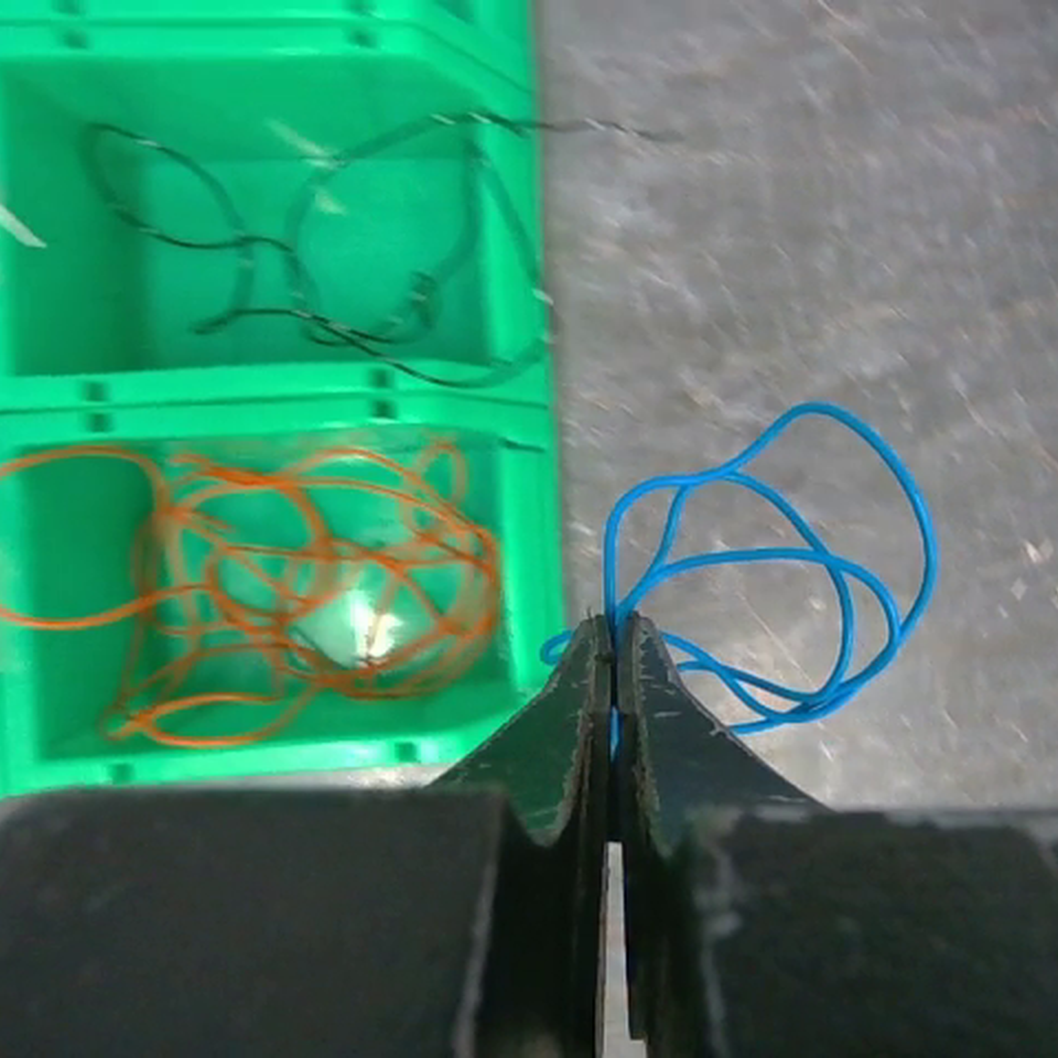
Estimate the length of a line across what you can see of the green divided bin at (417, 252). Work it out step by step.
Actual span: about 17.2 cm
Edges: (23, 218), (538, 211)
Span in the image = sqrt((538 - 23)^2 + (218 - 211)^2) = 515 px
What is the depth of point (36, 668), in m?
0.27
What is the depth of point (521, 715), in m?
0.10
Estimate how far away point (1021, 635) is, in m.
0.39
